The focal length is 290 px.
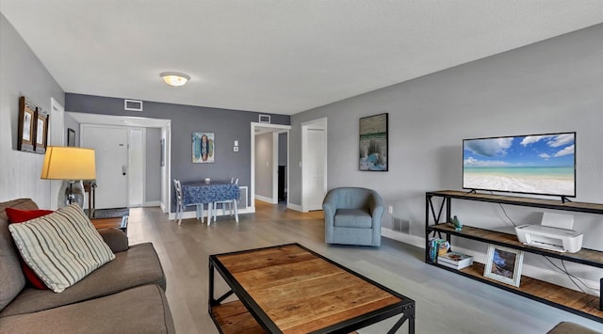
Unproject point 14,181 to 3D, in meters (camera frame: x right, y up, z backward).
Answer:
(-2.47, -0.12, -2.46)

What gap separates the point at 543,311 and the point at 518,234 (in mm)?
638

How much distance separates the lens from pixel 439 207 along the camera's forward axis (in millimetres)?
3639

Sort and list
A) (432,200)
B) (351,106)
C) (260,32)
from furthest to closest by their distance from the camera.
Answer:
(351,106)
(432,200)
(260,32)

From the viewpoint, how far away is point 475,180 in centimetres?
307

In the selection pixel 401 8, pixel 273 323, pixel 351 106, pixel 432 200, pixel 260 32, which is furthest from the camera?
pixel 351 106

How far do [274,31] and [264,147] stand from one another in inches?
245

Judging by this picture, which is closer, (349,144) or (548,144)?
(548,144)

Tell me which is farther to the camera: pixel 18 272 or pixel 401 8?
pixel 401 8

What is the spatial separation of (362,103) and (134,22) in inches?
136

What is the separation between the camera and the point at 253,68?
138 inches

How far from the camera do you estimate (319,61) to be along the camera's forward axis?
3.28 m

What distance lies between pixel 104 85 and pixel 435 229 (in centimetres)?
497

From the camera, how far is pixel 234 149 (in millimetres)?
6285

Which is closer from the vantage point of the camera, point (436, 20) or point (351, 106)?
point (436, 20)

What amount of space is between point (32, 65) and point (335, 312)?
12.6 ft

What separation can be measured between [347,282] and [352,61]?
2493mm

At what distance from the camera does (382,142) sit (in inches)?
175

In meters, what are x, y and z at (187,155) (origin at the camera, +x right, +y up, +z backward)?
(-2.33, 0.23, -5.80)

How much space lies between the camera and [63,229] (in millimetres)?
1671

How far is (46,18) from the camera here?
2.32 m

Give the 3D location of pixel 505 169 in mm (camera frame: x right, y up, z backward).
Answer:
(2020, -28, -2826)

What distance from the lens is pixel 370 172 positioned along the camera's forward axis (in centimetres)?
467
